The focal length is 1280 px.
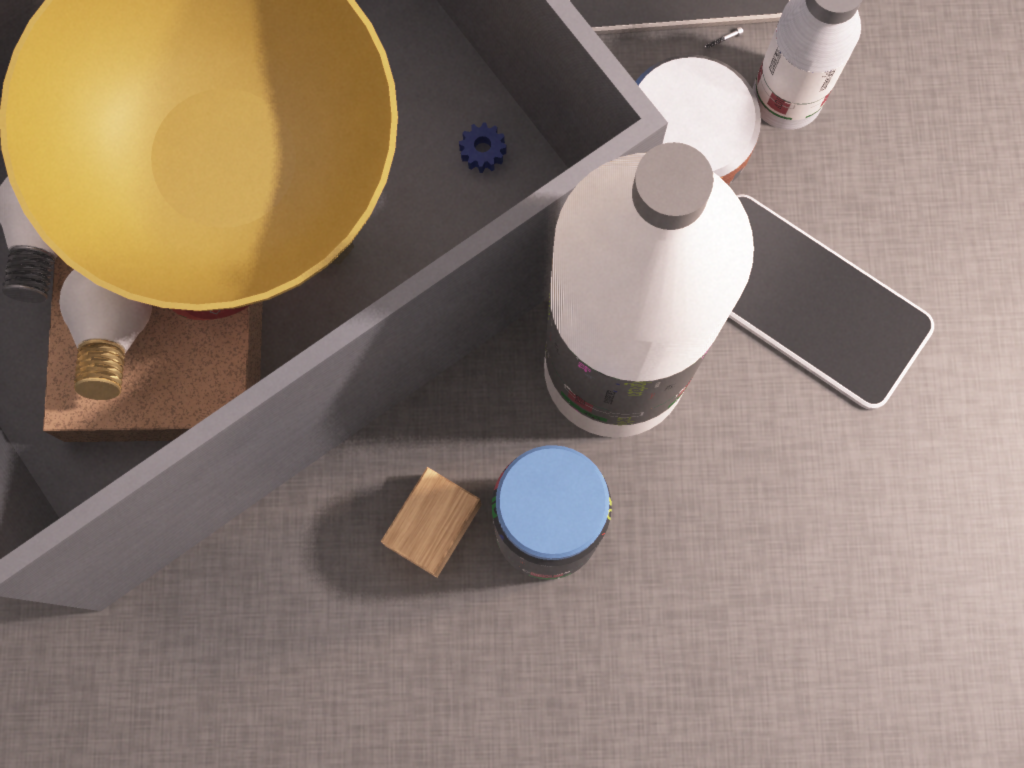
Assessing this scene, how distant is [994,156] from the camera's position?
0.82m

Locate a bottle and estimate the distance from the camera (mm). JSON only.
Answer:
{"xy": [641, 286], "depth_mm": 534}

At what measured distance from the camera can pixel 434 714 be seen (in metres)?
0.75

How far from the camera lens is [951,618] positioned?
0.76m

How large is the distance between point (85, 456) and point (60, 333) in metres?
0.08

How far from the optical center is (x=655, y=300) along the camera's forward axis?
0.54 meters

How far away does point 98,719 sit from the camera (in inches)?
29.51

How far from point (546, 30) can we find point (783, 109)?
0.19 m

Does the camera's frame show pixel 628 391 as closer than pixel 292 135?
Yes

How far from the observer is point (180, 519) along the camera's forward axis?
702 millimetres

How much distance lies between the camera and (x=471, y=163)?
81.1 cm

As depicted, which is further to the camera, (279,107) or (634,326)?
(279,107)

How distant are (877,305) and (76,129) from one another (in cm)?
47.7

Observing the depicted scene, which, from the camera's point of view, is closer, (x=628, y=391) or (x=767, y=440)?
(x=628, y=391)

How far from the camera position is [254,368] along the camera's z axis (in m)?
0.77

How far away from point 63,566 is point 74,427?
0.422 ft

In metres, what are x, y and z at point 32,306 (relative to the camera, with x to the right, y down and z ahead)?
(-0.299, -0.048, 0.802)

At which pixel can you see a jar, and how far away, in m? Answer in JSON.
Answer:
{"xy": [550, 511], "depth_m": 0.650}

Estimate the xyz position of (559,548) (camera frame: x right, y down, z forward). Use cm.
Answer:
(2.4, 8.3, 64.6)
